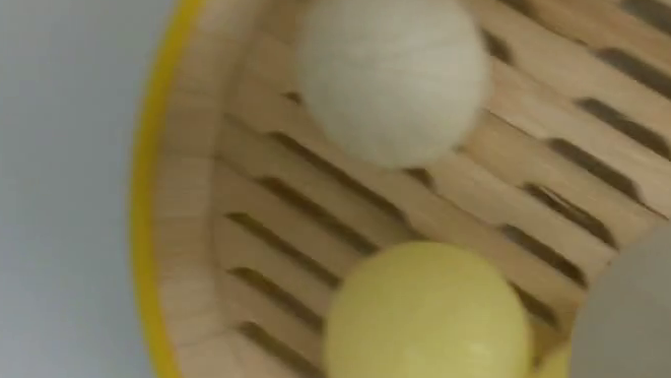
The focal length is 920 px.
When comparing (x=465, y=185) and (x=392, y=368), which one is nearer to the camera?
(x=392, y=368)

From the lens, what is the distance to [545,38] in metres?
0.248

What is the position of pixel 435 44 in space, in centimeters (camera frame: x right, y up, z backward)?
(2.5, 3.6, -22.9)

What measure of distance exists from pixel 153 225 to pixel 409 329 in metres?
0.077

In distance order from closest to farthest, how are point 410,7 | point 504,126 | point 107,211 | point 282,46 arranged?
point 410,7, point 504,126, point 282,46, point 107,211

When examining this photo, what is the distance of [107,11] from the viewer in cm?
33.5

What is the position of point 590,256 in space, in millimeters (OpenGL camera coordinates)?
(69, -18, -244)

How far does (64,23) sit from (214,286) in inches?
4.75

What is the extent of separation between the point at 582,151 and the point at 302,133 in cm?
8.4

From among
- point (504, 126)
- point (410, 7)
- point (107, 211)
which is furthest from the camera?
point (107, 211)

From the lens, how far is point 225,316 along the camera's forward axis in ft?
0.933

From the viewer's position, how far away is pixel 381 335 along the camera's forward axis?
23.3cm

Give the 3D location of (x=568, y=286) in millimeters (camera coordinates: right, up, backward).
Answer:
(64, -27, -247)

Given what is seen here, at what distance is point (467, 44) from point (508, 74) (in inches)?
0.92

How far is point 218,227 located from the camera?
285 mm

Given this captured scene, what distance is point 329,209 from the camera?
0.901 ft

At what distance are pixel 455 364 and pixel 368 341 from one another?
2.4 cm

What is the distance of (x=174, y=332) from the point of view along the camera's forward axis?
0.257 metres

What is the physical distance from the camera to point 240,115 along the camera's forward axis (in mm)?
284

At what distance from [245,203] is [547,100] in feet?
0.317

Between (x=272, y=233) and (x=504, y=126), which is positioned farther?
(x=272, y=233)

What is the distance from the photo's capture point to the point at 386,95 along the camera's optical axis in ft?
0.754

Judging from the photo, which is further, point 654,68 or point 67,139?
point 67,139
